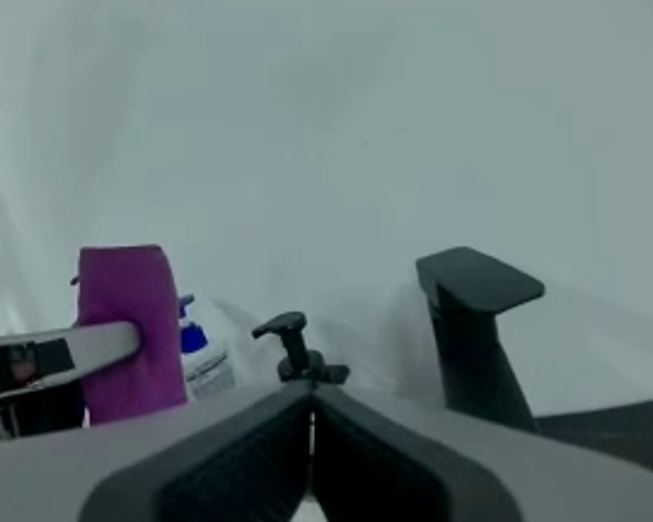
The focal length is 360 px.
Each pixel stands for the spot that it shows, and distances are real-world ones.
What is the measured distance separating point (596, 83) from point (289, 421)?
0.282m

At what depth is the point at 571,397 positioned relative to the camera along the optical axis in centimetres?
29.8

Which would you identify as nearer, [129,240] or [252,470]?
[252,470]

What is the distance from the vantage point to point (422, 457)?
0.233ft

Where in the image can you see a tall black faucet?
[477, 325]

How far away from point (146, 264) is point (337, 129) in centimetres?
18.7

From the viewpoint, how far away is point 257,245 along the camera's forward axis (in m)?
0.361

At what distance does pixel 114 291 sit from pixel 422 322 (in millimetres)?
251

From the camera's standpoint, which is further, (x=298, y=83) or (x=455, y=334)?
(x=298, y=83)

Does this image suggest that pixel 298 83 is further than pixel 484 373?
Yes

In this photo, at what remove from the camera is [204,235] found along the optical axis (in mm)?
382

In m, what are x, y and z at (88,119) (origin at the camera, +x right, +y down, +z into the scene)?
(-0.313, -0.178, 0.400)

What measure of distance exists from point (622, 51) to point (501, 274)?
0.183 metres

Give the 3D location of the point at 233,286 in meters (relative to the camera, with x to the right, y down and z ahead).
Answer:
(-0.100, 0.029, 0.390)

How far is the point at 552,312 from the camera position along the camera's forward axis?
0.919 ft

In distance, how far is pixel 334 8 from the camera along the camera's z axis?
256 millimetres

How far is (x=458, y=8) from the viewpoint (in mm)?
224

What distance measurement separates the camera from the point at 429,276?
0.793 ft
